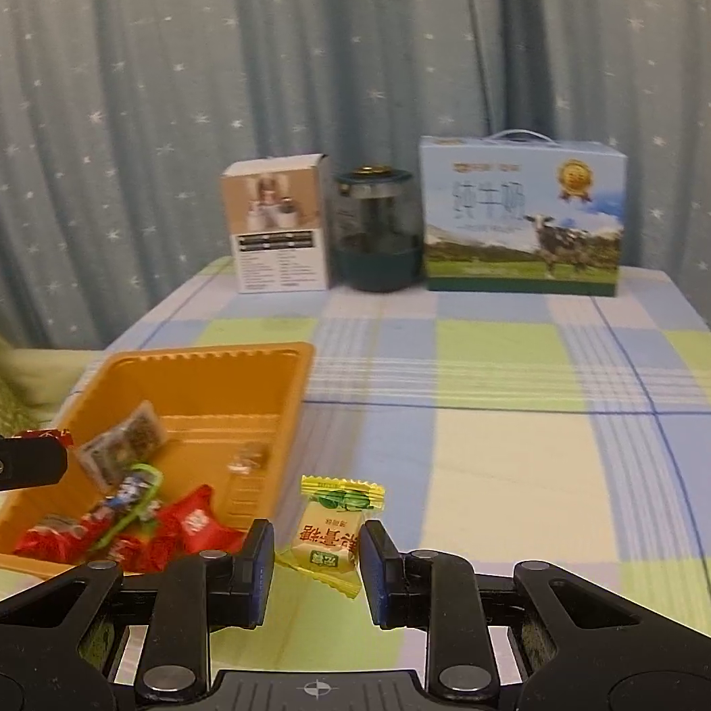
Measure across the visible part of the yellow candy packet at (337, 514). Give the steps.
Physical size ≈ 3.4 cm
Edges: (316, 579), (349, 480)
Size in pixels = √((349 − 316)² + (579 − 480)²) = 104 px
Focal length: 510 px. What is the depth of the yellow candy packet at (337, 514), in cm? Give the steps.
Distance = focal length × physical size ÷ size in pixels = 510 × 3.4 ÷ 104 = 16.7 cm
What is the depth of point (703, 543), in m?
0.292
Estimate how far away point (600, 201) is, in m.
0.543
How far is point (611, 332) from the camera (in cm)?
53.7
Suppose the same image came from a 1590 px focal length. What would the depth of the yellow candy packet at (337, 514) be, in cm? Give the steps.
Distance = focal length × physical size ÷ size in pixels = 1590 × 3.4 ÷ 104 = 52.0 cm
